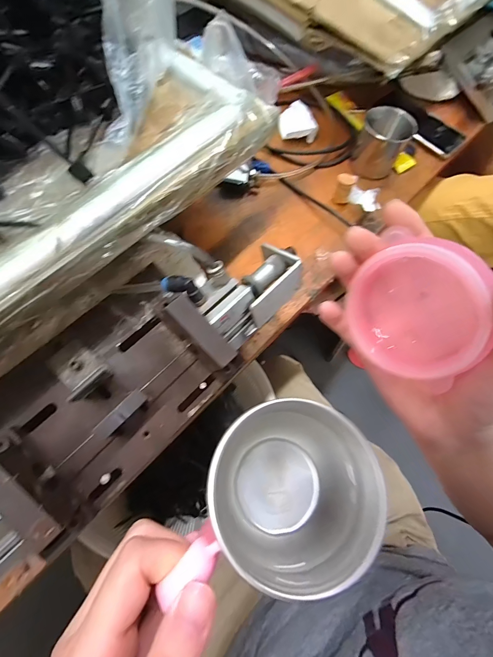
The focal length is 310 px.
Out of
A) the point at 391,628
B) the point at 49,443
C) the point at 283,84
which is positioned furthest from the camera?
the point at 283,84

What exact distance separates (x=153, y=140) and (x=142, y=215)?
0.088 m

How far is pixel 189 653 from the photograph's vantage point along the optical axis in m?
0.109

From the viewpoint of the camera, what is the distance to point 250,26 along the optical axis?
534mm

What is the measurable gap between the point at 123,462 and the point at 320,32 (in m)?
0.614

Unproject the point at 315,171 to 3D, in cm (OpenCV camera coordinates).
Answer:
(10.8, -24.7, 48.0)

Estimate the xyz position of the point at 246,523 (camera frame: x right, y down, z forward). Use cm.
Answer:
(0.0, 10.5, 16.3)

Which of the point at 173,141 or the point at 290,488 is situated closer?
the point at 290,488

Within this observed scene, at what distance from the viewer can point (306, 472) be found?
0.184 metres

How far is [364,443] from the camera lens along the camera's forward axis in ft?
0.485

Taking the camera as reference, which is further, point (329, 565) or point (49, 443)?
point (49, 443)

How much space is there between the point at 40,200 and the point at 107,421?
0.629 feet

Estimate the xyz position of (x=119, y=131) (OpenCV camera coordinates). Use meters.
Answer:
(-0.106, -0.164, 0.254)

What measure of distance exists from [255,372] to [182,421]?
24.2 cm

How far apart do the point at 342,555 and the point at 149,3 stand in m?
0.414

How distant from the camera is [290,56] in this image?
1.740ft

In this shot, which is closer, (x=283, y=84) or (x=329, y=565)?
(x=329, y=565)

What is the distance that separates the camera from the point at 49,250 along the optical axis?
0.729 ft

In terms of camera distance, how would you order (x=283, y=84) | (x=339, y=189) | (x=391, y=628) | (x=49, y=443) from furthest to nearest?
1. (x=283, y=84)
2. (x=339, y=189)
3. (x=49, y=443)
4. (x=391, y=628)

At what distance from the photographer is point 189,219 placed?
42.3 cm

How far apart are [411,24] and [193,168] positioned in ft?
1.408

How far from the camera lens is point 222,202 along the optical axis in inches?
17.68

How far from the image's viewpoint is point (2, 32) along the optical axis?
25.1 centimetres
